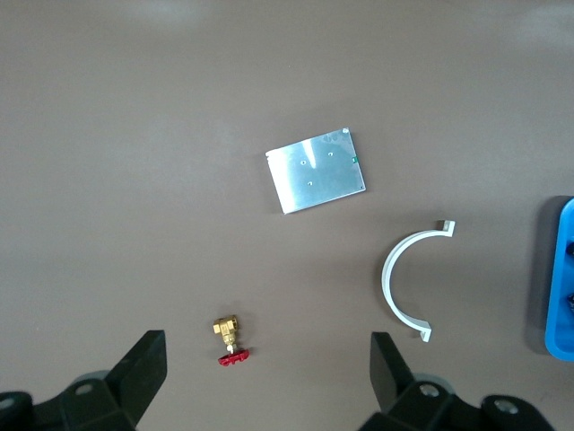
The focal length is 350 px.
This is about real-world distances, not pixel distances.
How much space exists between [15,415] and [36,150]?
24.46 inches

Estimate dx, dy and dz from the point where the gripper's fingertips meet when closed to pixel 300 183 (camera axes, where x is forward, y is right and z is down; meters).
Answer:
(0.365, 0.026, -0.116)

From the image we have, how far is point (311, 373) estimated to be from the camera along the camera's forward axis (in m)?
0.597

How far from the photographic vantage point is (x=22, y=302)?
1.984 ft

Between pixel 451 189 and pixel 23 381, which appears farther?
pixel 23 381

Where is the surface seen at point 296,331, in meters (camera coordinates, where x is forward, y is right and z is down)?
(0.591, 0.011, 0.191)

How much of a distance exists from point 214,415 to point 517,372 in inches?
20.68

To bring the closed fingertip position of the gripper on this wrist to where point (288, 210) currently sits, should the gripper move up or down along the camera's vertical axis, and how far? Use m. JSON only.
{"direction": "up", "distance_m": 0.076}

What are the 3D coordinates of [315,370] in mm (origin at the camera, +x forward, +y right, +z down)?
(596, 44, 260)

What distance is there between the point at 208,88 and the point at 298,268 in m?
0.328

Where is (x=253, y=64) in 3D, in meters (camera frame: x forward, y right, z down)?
(0.552, -0.058, -0.247)

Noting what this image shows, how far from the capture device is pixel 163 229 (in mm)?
583

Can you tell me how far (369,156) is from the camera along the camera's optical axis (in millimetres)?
559

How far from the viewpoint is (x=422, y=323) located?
563mm

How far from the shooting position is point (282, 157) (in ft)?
1.723

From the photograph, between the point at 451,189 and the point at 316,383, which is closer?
the point at 451,189

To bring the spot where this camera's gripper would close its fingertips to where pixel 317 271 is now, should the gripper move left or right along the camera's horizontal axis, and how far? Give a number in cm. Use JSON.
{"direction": "right", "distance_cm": 5.6}

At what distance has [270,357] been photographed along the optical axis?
0.598 meters

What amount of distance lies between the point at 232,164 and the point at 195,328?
0.940 ft

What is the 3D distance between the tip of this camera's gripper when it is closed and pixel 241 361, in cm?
47.9

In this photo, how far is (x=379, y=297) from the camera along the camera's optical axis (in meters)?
0.580

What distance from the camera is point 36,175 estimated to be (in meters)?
0.583

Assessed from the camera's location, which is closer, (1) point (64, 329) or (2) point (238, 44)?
(2) point (238, 44)

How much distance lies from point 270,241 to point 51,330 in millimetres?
421

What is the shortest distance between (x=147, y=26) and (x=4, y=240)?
437 millimetres
